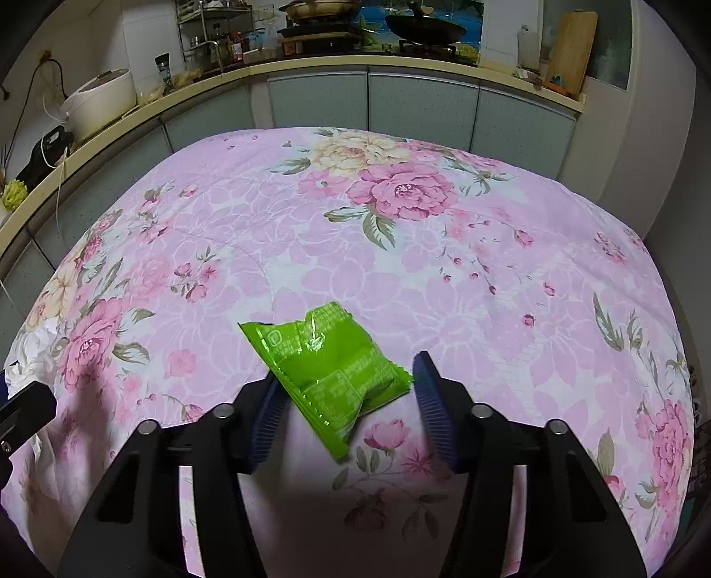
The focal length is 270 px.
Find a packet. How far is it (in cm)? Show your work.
Position in the image: (337, 376)
Edge pixels: (288, 393), (369, 334)
Size in pixels = √((369 − 288)² + (393 − 334)²) = 100 px
True size ≈ 3.9 cm
Distance = focal length × true size / size in pixels = 270 × 3.9 / 100 = 10.5 cm
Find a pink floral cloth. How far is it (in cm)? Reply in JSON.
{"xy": [532, 298], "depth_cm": 13.9}
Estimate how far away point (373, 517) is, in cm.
7.9
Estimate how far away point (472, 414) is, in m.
0.073
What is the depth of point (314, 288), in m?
0.149
